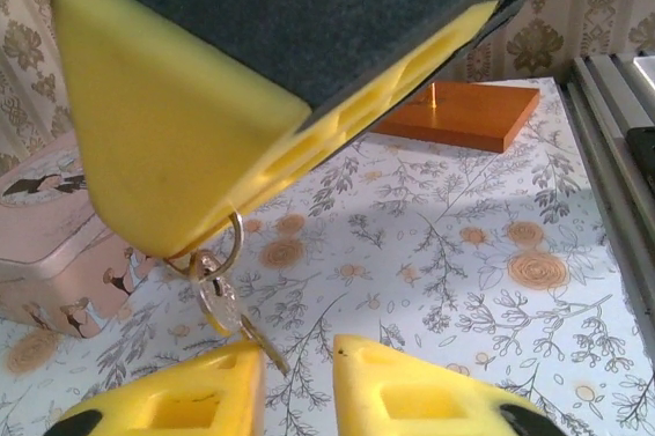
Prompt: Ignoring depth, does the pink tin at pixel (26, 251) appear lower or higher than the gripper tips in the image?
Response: higher

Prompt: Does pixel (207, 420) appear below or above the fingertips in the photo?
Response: below

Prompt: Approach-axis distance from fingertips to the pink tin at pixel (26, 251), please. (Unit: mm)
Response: around 211 millimetres

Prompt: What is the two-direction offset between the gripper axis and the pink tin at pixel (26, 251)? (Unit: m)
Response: 0.200 metres to the left, 0.111 metres down

